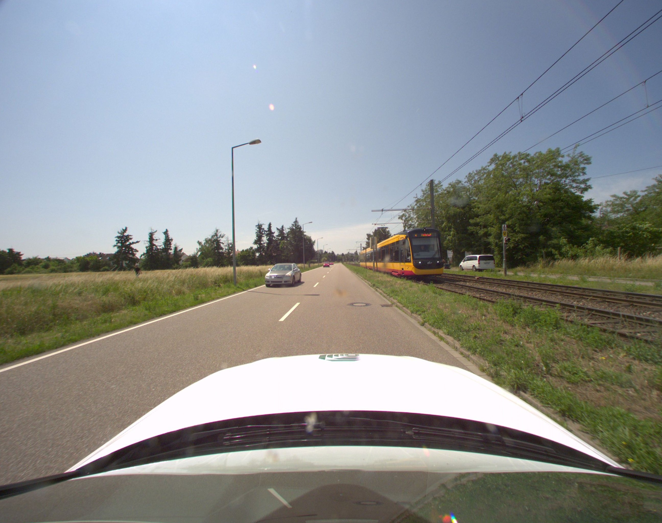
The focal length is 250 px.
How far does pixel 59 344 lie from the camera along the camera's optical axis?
15.7 feet

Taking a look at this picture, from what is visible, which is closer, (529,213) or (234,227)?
(234,227)

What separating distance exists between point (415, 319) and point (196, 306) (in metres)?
7.73

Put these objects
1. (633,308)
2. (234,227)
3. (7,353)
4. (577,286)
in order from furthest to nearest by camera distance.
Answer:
(234,227)
(577,286)
(633,308)
(7,353)

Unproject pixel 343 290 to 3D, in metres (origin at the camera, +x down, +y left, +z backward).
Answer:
(1.63, -0.46, -13.58)

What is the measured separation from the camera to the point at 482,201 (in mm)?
33636

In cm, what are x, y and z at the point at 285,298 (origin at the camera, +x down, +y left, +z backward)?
(164, 217, -1064)

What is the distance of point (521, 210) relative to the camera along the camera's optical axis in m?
24.6

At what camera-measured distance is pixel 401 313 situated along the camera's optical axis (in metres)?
7.17

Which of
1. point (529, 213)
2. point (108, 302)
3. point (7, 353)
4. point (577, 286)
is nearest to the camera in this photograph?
point (7, 353)

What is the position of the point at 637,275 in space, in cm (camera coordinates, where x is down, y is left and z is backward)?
(91, -1789, -1470)

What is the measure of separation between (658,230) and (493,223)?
1213 cm

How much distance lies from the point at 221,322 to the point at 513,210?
29646mm

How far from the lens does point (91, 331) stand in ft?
18.4

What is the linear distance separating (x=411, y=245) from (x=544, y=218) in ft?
52.5

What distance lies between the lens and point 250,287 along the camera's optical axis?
15.0 metres

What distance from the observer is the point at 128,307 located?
8061 mm

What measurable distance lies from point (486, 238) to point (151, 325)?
32.1 m

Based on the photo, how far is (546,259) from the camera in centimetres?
2306

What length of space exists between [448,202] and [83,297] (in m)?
36.8

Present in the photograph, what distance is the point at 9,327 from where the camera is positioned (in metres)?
5.36

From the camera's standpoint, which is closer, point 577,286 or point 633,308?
point 633,308

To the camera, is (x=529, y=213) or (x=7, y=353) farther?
(x=529, y=213)
